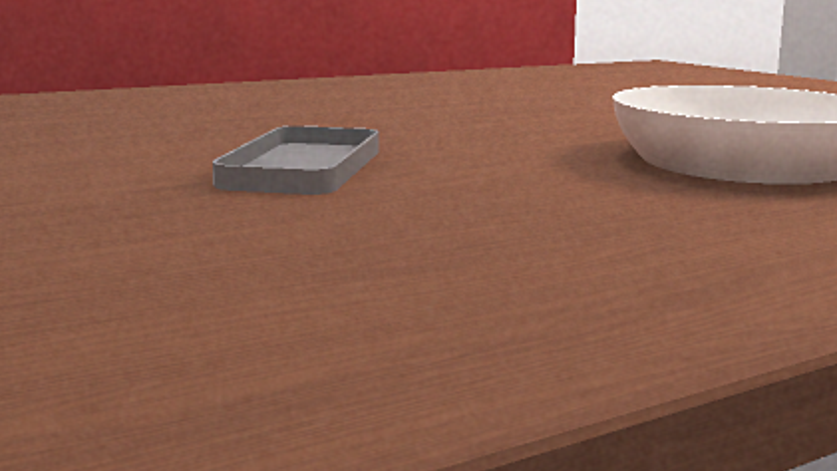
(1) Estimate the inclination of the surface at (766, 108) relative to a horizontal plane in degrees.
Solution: Approximately 68°.
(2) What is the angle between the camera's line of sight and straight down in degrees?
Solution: Approximately 74°.
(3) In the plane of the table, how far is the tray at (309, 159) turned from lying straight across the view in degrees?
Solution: Approximately 80°.
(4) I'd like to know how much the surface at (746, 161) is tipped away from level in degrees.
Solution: Approximately 56°.
